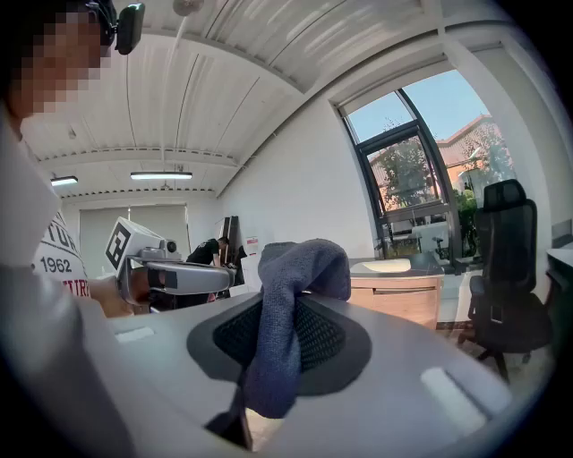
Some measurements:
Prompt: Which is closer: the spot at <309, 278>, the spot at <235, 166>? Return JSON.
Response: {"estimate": "spot at <309, 278>"}

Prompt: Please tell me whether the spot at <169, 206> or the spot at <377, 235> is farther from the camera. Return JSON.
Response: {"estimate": "spot at <169, 206>"}

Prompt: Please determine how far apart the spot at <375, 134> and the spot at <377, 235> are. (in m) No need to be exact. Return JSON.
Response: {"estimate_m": 1.2}

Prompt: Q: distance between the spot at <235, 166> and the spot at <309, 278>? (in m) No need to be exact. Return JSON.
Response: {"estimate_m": 3.2}

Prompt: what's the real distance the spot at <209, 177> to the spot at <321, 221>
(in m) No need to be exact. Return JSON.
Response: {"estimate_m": 3.2}

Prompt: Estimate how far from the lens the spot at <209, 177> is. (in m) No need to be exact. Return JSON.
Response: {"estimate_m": 3.3}

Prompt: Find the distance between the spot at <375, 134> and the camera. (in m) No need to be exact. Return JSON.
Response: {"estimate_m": 1.2}

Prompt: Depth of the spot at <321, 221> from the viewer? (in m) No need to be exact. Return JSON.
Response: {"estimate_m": 1.6}

